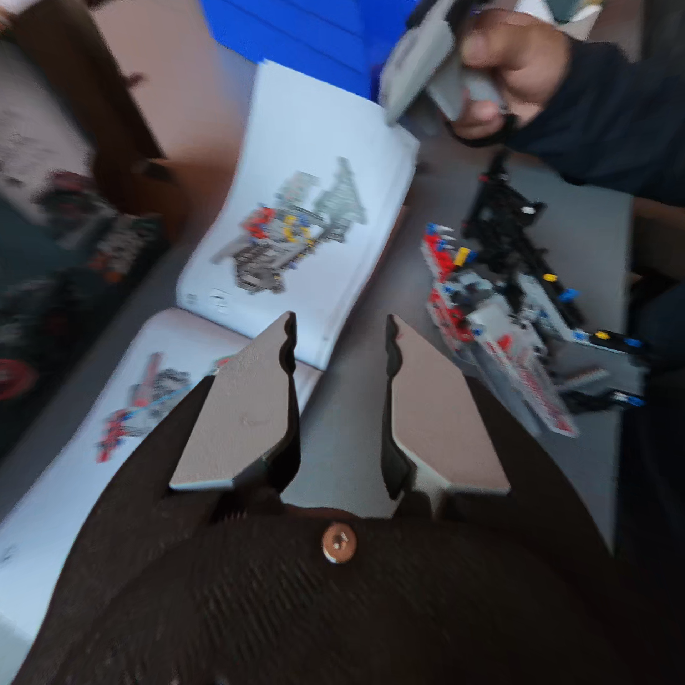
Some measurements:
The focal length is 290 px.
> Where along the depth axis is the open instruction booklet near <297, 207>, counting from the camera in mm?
219 mm
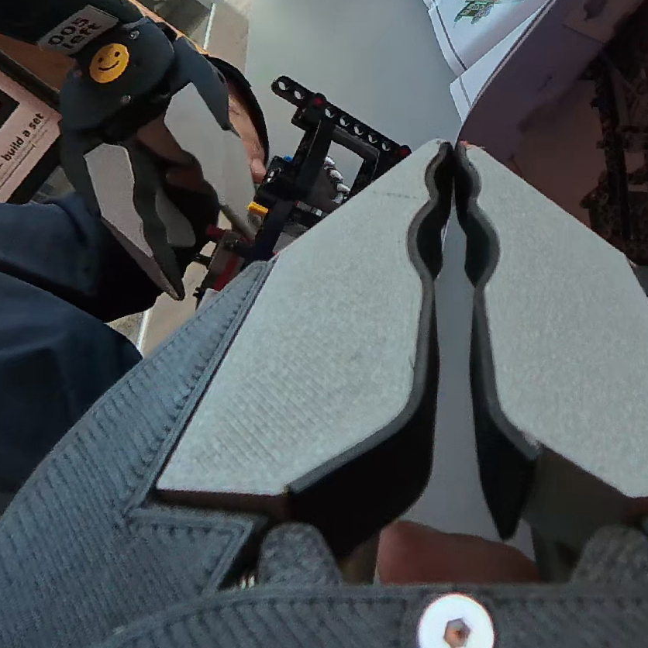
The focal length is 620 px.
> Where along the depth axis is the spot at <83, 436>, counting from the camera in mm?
80 mm
